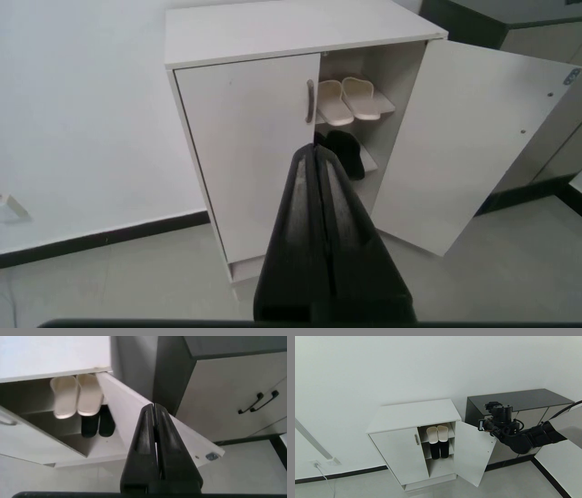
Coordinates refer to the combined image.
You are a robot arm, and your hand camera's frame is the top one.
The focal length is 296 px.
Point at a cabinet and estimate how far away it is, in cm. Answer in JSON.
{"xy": [272, 26], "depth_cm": 62.4}
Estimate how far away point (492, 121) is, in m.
0.681
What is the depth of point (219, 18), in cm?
66.0
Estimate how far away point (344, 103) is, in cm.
83.3
